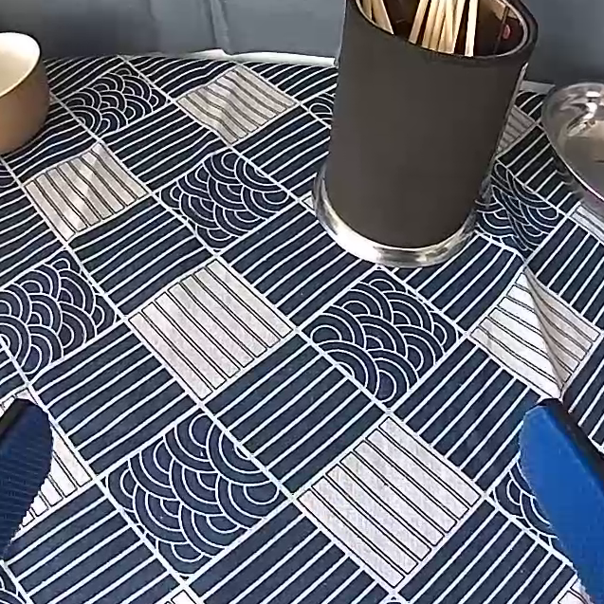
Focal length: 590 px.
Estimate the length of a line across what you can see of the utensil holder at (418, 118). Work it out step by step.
Actual size: about 9.7 cm
Edges: (334, 106), (500, 133)
Size in the image = sqrt((500 - 334)^2 + (133 - 106)^2) = 168 px
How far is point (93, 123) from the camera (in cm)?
46.3
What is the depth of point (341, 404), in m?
0.323
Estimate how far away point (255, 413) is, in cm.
31.8
